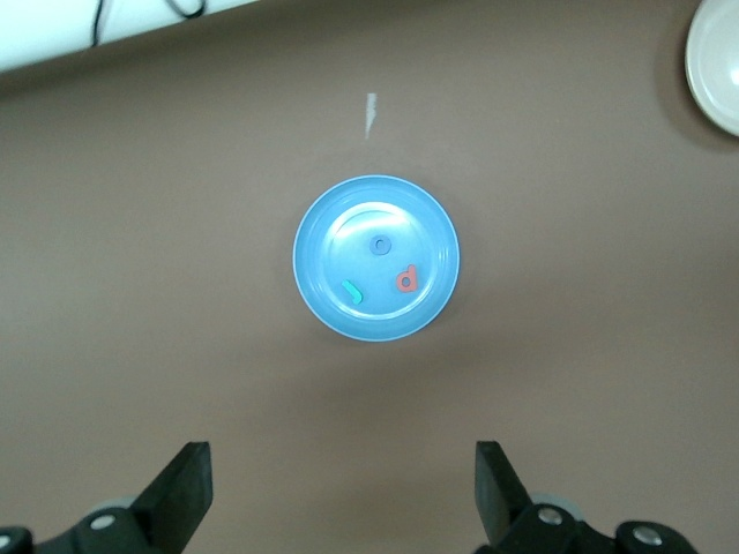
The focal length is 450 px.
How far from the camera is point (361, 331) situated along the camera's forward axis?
545mm

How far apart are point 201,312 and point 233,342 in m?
0.055

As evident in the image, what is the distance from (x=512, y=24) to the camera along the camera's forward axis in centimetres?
52.5

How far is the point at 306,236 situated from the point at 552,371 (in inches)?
13.77

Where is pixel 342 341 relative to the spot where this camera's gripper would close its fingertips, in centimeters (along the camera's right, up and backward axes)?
(-2.8, -1.2, -39.8)

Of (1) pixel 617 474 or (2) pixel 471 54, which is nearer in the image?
(2) pixel 471 54

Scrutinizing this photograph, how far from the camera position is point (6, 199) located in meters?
0.552

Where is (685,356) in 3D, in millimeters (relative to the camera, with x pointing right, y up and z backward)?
(393, -93, -559)

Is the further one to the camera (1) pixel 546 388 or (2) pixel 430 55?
(1) pixel 546 388

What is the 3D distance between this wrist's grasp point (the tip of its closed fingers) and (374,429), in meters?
0.427

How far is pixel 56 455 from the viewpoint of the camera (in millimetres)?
581

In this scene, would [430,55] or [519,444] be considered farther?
[519,444]

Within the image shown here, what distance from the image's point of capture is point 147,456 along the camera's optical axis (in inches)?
22.82

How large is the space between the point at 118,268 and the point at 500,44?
1.776 feet

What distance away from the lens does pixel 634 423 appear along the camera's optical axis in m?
0.567

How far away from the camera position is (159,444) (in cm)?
57.8

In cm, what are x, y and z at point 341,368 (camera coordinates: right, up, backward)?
(-4.0, -10.9, -56.6)

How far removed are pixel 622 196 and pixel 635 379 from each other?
0.753 feet

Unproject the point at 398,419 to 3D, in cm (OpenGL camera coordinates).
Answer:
(3.3, -17.5, -57.0)

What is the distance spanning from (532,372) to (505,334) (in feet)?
0.200

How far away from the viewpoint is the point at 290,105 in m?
0.537

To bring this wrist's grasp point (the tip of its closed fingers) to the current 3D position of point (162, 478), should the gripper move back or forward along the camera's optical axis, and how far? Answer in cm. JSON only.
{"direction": "back", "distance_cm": 4.1}

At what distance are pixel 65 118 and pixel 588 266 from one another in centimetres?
66.7

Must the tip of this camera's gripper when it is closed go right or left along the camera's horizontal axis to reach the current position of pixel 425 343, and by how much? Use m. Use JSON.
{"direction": "right", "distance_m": 0.076}

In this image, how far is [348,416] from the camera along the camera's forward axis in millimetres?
571
